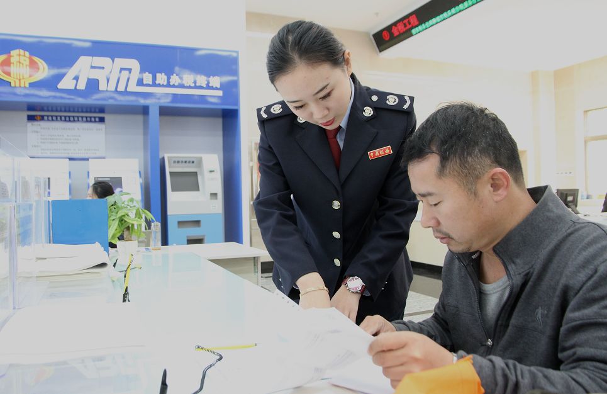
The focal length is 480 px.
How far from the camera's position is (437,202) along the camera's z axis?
0.94m

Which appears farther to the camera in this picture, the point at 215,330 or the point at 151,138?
the point at 151,138

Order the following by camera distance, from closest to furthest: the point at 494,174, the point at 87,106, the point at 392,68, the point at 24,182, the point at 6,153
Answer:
the point at 494,174 < the point at 6,153 < the point at 24,182 < the point at 87,106 < the point at 392,68

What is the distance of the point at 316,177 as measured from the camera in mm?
1444

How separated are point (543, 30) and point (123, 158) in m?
5.57

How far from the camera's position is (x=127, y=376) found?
85 cm

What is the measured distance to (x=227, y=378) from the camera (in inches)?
32.9

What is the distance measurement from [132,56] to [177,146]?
1029 millimetres

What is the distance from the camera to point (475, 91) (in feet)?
26.6

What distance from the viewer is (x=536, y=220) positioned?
0.90 metres

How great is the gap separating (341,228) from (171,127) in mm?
3983

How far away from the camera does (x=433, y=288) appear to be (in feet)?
17.4

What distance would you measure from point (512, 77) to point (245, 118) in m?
5.74

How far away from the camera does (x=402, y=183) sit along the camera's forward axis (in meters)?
1.41

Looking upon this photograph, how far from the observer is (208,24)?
4.82 m

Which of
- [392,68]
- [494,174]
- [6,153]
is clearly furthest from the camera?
[392,68]

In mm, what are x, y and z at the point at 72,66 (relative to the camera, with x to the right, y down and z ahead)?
(-2036, -1151, 4234)

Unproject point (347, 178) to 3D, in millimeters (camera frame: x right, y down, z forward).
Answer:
(132, -56, 1438)

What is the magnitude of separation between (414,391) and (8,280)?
1.00m

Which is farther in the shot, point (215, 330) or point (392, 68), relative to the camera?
point (392, 68)

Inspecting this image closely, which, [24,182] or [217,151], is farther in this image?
[217,151]

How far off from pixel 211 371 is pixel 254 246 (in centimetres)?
558

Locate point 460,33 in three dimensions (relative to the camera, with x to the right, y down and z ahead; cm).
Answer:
(206, -214, 631)
